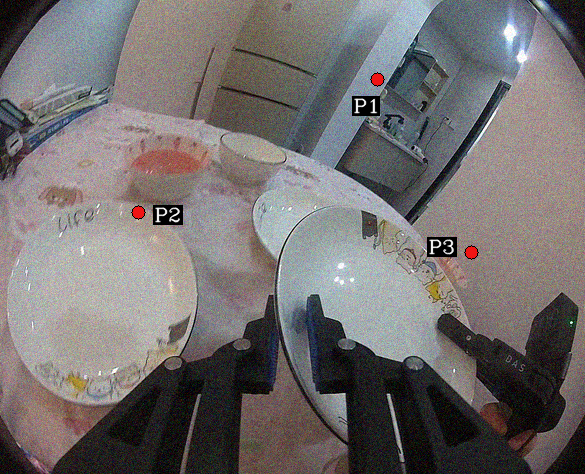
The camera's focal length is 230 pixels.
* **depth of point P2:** 19.7 cm
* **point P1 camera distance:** 112.8 cm
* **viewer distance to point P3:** 51.9 cm
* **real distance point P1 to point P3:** 128.5 cm
